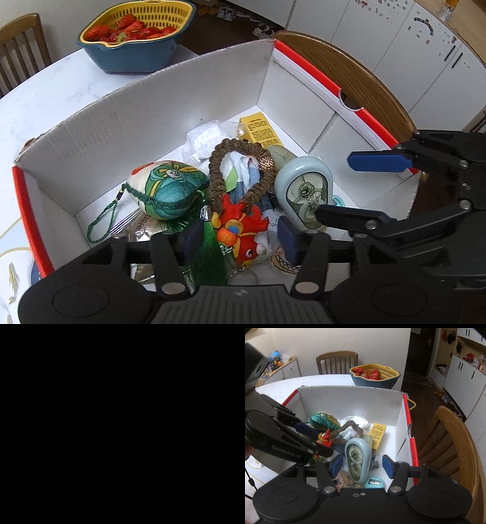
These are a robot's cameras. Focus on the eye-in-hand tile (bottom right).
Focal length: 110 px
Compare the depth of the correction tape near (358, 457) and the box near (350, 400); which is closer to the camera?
The correction tape.
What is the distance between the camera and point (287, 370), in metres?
0.911 metres.
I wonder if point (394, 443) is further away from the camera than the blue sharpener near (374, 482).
Yes.
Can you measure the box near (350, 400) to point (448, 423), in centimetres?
37.9 centimetres.
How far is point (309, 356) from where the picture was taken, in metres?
1.005 metres.
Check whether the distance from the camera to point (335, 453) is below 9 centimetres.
No.
